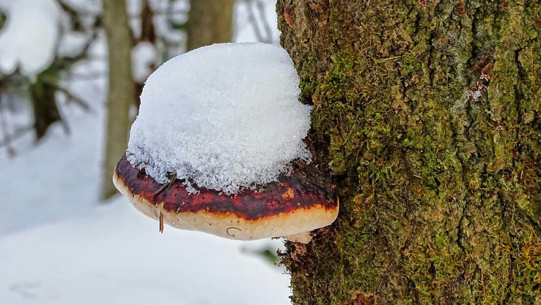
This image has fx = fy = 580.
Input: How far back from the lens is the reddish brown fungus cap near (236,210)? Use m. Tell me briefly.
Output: Looking through the camera, the reddish brown fungus cap near (236,210) is about 0.361 m away.
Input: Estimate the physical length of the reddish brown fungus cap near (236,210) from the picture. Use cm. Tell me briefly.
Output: Measured along its longest side, the reddish brown fungus cap near (236,210) is about 14.0 cm.
